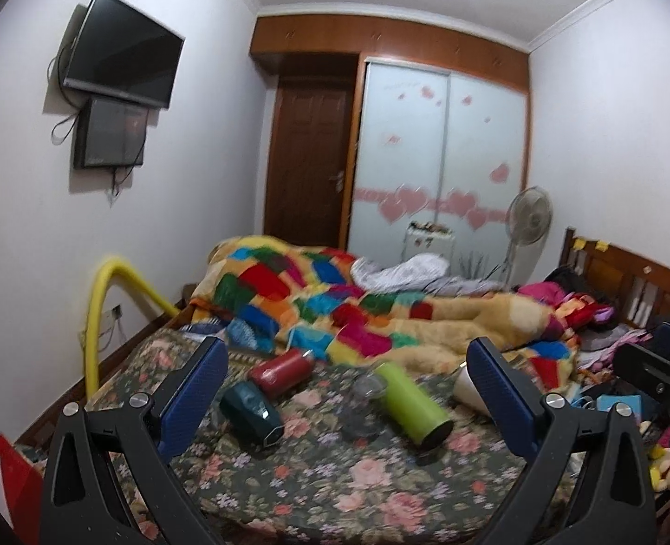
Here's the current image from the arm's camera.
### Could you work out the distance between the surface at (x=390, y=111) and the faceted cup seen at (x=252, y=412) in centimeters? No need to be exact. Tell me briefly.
Estimated: 231 cm.

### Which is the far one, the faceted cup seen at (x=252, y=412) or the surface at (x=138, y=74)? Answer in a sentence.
I think the surface at (x=138, y=74).

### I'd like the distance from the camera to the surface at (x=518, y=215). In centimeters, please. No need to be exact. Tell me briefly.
163 cm or so.

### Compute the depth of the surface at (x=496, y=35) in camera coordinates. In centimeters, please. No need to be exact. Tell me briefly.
156 cm or so.

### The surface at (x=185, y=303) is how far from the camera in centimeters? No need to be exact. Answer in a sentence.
That's 179 cm.

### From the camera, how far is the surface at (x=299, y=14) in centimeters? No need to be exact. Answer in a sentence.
It's about 176 cm away.

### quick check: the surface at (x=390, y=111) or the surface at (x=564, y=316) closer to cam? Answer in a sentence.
The surface at (x=564, y=316) is the nearer one.

